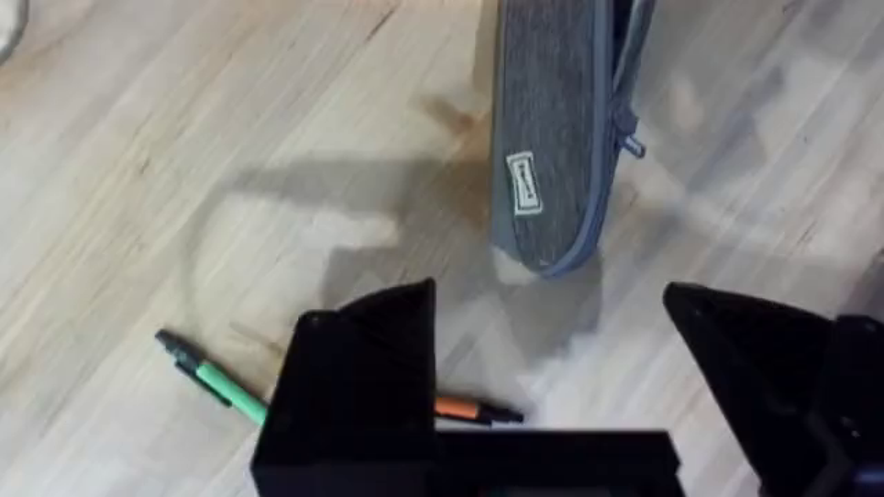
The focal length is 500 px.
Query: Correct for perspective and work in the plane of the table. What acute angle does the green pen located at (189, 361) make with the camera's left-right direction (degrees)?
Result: 42
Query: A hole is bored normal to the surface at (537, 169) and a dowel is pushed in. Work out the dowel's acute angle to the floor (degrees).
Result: 19
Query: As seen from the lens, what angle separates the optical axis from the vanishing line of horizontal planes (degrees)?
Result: 81
